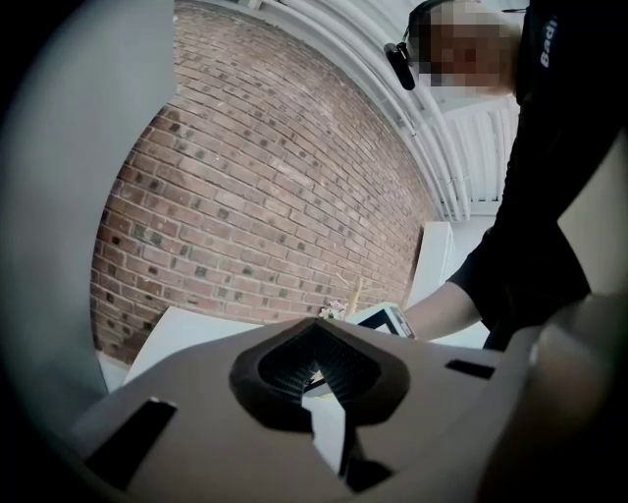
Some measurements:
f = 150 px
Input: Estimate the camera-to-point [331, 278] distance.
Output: roughly 82.1 cm
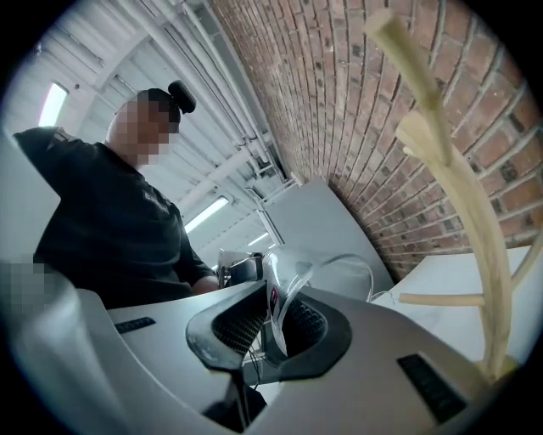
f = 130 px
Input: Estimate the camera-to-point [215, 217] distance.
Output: roughly 321.4 cm
